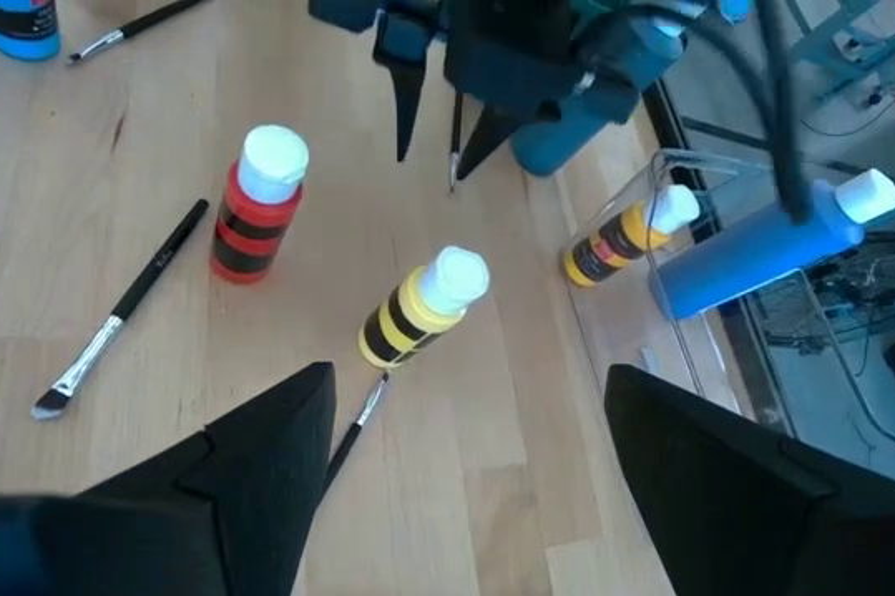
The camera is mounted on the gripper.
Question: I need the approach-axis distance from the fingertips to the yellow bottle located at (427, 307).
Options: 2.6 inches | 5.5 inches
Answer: 5.5 inches

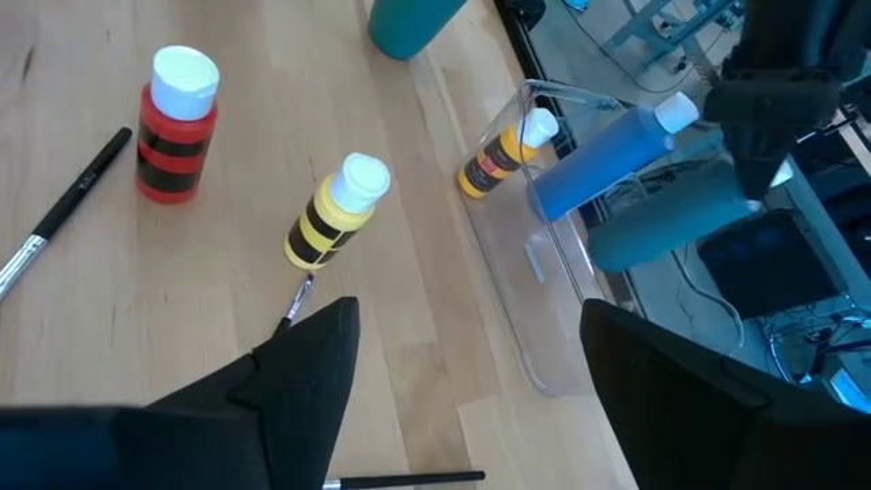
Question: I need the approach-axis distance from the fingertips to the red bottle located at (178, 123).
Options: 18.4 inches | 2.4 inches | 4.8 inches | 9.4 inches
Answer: 4.8 inches

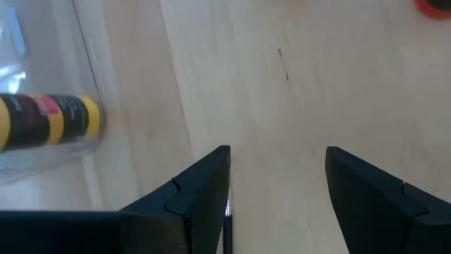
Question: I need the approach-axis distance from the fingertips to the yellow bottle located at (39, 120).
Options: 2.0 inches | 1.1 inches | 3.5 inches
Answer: 2.0 inches

